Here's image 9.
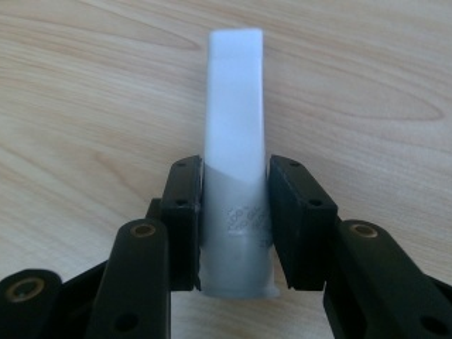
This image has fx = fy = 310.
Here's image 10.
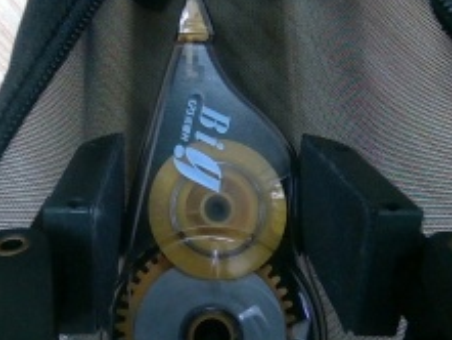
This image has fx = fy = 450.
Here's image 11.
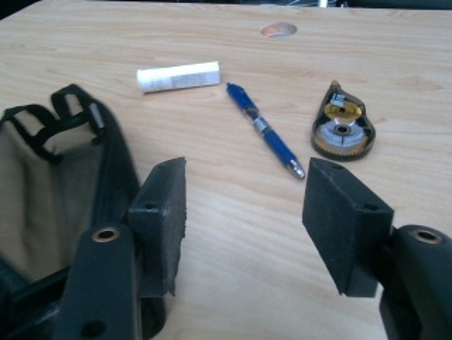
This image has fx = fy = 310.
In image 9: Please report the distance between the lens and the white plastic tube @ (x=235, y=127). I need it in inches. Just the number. 4
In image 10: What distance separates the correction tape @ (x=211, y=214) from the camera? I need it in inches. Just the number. 4
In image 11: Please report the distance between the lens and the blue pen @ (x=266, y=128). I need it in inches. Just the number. 11
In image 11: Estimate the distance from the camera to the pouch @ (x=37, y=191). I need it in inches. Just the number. 10
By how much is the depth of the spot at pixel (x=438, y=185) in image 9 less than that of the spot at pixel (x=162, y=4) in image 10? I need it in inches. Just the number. 1
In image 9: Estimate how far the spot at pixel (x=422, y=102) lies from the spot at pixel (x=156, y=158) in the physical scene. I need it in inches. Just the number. 4
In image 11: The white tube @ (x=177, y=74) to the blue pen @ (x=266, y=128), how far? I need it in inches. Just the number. 5
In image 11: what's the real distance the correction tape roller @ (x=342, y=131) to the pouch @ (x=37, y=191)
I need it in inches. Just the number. 10
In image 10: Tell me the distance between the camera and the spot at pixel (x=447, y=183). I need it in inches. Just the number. 6
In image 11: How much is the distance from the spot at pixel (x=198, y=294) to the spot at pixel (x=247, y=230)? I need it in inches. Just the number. 2
